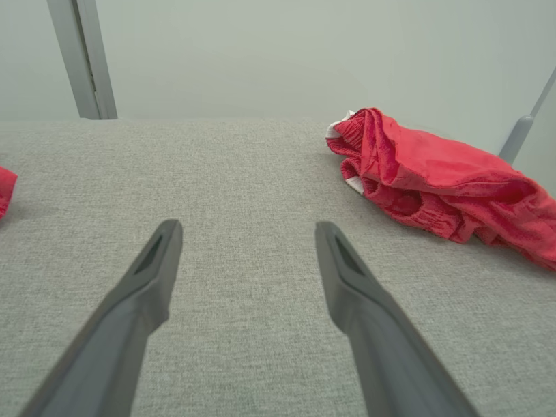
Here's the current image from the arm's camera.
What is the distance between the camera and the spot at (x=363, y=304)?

3.2 in.

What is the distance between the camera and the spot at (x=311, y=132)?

15.3 in.

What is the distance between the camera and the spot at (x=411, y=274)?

9.0 in.

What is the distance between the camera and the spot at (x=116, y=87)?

24.2 in.

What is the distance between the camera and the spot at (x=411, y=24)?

26.0 in.

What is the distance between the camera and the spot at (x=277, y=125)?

15.7 in.

